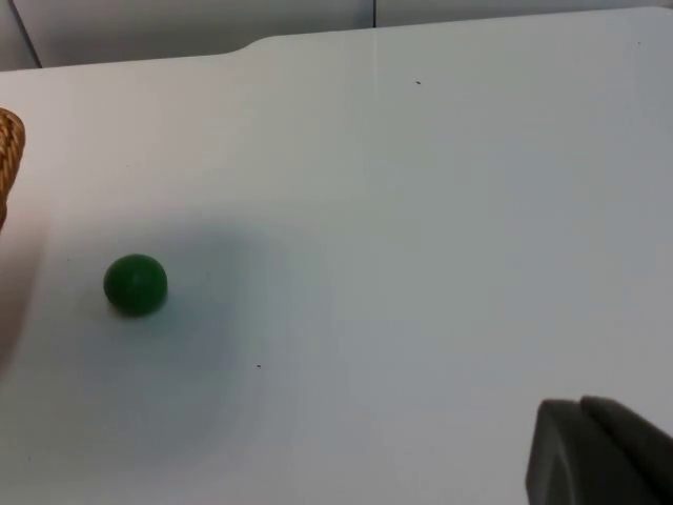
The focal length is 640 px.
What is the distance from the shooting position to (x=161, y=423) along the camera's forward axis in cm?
41.4

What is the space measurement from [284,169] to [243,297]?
0.149m

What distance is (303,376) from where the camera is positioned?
43.2 centimetres

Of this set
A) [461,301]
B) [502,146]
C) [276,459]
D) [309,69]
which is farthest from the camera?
[309,69]

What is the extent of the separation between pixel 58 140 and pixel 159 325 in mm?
263

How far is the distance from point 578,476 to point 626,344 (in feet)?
1.255

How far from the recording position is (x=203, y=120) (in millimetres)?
632

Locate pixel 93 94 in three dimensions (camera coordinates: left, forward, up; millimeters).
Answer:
(251, 671, 183)

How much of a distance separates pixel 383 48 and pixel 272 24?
5.73 inches

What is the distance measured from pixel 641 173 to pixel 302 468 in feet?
1.265

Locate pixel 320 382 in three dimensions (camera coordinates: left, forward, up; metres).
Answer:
(0.010, 0.429, -0.075)

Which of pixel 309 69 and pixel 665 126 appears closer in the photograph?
pixel 665 126

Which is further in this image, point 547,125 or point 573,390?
point 547,125

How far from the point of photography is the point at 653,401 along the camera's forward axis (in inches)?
16.11

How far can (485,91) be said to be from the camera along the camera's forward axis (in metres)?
0.646

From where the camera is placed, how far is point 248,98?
0.655 m

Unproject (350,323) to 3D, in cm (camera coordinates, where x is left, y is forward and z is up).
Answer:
(-1.1, 46.0, -3.8)

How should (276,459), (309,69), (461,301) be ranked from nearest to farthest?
1. (276,459)
2. (461,301)
3. (309,69)

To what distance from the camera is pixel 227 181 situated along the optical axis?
0.571 metres

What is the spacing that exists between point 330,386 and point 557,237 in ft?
0.730

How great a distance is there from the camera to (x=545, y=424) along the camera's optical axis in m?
0.114

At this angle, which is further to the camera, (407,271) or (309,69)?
(309,69)

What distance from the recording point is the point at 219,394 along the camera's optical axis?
0.426 metres
